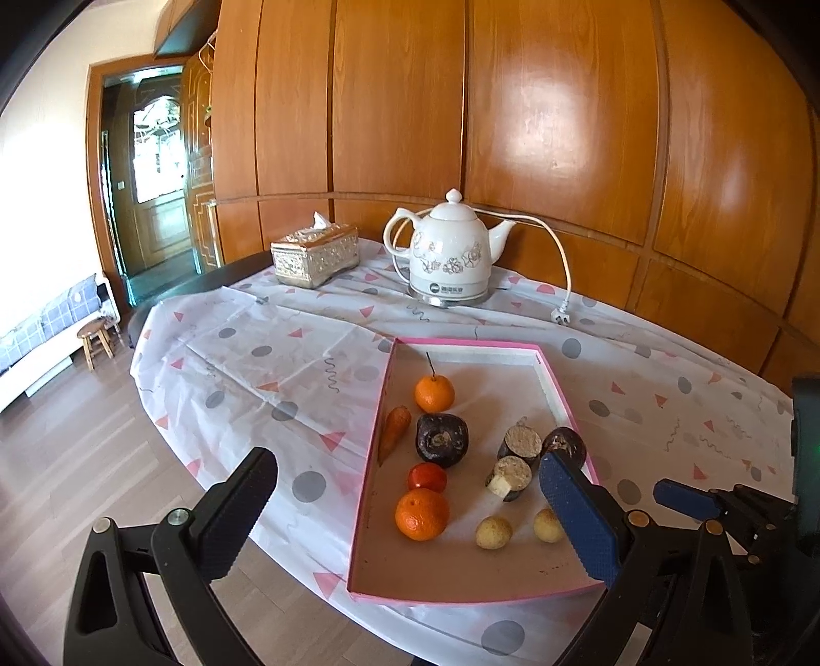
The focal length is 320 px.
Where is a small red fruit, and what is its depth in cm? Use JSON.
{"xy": [427, 478], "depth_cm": 23.1}
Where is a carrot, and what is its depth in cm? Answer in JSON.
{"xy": [393, 429], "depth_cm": 28.3}
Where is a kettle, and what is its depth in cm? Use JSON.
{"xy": [451, 251], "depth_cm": 48.7}
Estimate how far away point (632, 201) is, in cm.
40.6
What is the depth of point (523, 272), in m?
0.60
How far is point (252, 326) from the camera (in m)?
0.48
